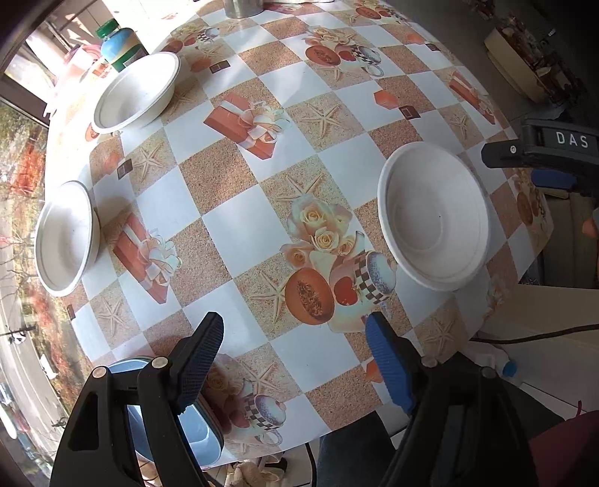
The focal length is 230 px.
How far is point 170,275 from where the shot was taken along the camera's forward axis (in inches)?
8.22

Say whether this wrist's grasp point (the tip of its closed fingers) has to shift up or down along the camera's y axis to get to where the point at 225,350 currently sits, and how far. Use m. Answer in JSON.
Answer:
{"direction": "down", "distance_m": 0.058}

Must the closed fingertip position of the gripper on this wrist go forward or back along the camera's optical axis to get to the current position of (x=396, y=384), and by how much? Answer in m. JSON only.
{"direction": "back", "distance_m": 0.057}

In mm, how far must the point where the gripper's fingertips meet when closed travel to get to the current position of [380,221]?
94

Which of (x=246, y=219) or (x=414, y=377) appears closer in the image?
(x=414, y=377)

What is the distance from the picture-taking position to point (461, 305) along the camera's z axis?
0.209 m

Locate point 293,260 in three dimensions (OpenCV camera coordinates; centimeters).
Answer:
(-0.2, 0.5, 21.1)

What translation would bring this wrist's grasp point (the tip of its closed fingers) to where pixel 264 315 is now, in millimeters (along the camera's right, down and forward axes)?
(-28, 21, 78)

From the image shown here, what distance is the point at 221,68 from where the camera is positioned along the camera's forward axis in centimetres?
21.7

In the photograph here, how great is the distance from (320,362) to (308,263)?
0.097 m

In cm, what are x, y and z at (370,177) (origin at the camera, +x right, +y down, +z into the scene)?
(7.5, -7.7, 21.4)

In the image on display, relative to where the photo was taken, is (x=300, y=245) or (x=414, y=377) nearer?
(x=414, y=377)

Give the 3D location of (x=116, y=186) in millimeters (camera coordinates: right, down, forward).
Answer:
(-218, -84, 210)

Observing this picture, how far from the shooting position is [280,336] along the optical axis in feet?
0.681

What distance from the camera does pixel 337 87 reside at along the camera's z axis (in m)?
0.217

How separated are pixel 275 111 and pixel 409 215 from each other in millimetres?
177

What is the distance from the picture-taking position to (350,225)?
213 mm

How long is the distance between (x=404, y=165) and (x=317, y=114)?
0.357 ft

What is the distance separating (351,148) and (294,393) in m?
0.255

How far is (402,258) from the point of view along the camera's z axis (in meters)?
0.162

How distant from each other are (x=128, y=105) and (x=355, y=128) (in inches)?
12.30

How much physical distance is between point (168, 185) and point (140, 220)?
4.9 centimetres

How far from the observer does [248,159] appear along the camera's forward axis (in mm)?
214

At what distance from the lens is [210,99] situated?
21.5cm
